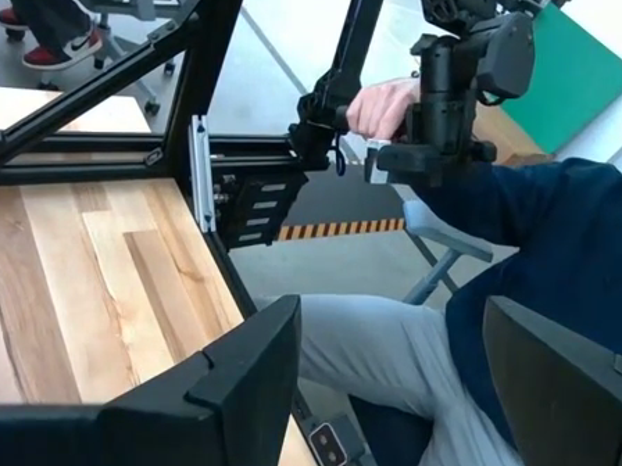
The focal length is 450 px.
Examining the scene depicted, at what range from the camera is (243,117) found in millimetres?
2408

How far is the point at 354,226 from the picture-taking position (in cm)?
218.1

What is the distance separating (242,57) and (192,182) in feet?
8.013

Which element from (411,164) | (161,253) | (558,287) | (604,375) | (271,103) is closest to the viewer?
(604,375)

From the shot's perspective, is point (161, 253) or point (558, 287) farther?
point (558, 287)

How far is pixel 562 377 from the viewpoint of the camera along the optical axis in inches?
2.68

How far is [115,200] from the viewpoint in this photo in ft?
1.997

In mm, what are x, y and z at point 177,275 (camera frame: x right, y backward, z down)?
(-160, -566, 51)

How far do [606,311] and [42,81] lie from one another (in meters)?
2.168

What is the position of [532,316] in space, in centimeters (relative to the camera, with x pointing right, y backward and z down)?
(4.5, -8.6, 1.7)

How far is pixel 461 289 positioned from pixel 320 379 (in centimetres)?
40.3

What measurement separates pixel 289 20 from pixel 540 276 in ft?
10.658

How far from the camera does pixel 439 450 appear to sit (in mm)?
800

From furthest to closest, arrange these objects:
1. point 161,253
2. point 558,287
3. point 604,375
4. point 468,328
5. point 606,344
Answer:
point 468,328, point 558,287, point 606,344, point 161,253, point 604,375

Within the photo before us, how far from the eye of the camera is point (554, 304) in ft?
2.621

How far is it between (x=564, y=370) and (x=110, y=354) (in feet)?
1.579

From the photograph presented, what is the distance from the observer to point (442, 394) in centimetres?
83.9

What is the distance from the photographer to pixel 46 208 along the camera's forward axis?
56.1 cm

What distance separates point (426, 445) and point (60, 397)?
653 mm

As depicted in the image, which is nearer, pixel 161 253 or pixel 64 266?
pixel 64 266

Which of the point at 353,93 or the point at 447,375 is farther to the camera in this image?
the point at 447,375

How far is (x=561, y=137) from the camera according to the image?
3023 mm

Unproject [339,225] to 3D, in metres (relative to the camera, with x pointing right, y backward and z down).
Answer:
(0.140, -2.122, -0.036)
